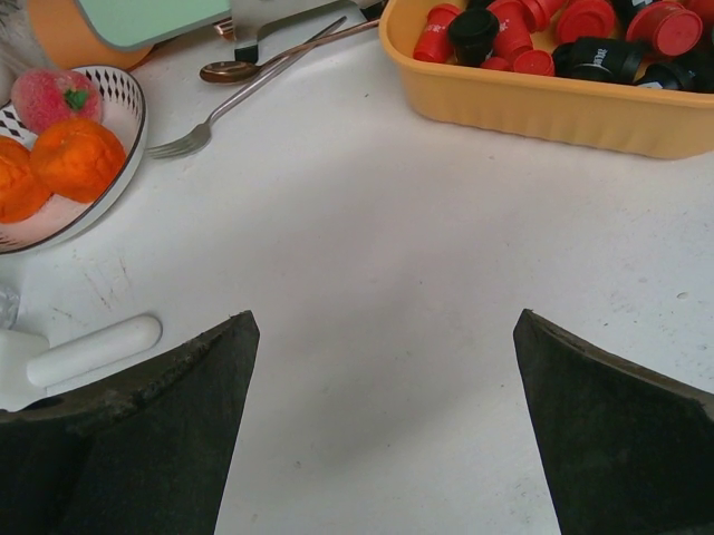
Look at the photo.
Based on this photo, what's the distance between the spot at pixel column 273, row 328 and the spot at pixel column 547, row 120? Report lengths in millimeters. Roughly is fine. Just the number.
225
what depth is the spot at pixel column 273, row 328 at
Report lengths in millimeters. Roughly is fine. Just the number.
297
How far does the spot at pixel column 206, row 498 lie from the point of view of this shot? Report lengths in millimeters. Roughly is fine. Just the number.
104
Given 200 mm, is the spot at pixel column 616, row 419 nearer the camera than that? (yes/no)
yes
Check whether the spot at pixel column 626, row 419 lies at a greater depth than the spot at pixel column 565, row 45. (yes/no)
no
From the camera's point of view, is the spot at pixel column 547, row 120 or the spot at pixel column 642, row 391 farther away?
spot at pixel column 547, row 120
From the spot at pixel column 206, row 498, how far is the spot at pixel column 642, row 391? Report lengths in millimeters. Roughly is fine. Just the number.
98
